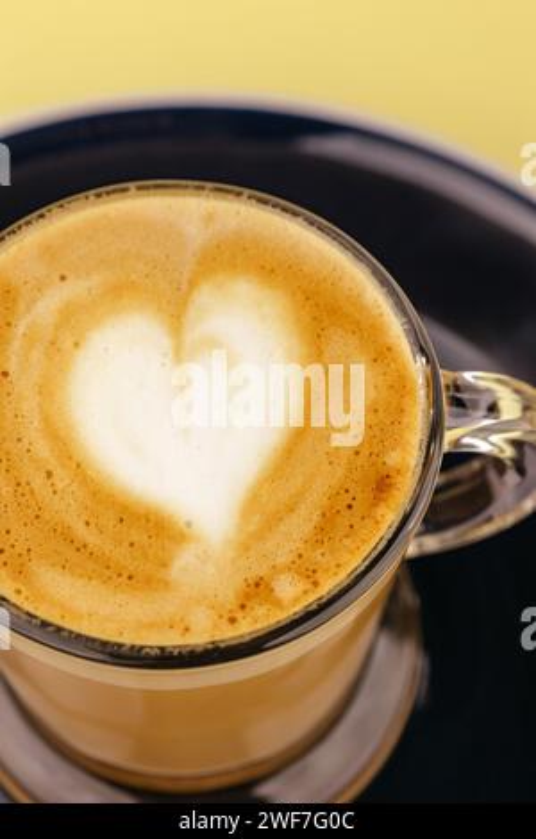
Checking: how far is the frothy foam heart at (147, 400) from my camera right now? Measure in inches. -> 12.4
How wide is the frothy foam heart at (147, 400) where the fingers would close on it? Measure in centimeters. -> 3.7
